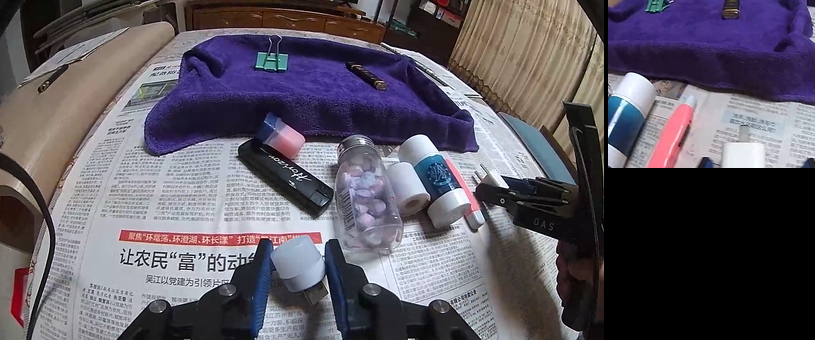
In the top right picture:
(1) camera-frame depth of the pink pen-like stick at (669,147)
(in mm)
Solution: 126
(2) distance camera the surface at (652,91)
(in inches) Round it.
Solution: 6
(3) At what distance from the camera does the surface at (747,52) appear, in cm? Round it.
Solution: 14
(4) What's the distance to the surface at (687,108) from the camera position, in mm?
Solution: 147
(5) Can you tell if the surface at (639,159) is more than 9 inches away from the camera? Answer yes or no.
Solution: No
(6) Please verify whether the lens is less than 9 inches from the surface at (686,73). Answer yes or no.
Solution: Yes
